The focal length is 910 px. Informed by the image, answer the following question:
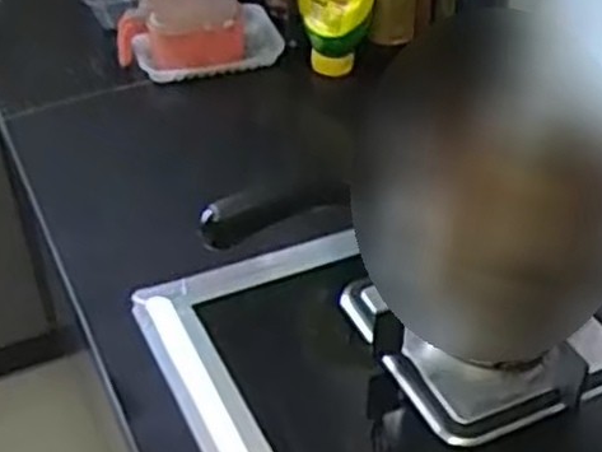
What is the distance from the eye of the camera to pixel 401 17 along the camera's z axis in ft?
3.697

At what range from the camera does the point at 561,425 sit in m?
0.885

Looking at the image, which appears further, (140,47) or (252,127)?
(252,127)

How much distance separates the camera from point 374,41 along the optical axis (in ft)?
3.746

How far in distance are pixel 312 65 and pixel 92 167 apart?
32.3 cm

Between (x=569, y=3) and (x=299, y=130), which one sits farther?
(x=299, y=130)

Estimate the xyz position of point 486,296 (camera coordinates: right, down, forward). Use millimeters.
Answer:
(144, 54, 700)

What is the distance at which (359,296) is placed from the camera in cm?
82.6

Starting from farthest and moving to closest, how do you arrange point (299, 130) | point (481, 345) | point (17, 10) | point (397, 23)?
point (17, 10) → point (299, 130) → point (397, 23) → point (481, 345)

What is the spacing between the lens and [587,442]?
87.0 cm

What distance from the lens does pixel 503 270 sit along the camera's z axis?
69.0 centimetres

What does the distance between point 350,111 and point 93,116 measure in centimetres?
33.4

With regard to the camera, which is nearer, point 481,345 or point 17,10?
point 481,345

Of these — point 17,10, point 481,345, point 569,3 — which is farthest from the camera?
point 17,10

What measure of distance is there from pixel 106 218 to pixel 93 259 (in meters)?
0.060

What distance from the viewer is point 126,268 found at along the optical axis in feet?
4.236

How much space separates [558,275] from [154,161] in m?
0.716

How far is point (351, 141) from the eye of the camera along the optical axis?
1221 millimetres

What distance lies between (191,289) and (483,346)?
0.287m

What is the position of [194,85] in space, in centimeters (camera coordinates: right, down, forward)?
(-14.6, -19.1, 125.7)

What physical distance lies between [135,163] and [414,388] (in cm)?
65.6

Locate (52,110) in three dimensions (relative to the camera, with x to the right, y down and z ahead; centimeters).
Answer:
(-31.1, -14.5, 116.3)

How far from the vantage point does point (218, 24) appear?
117.0cm
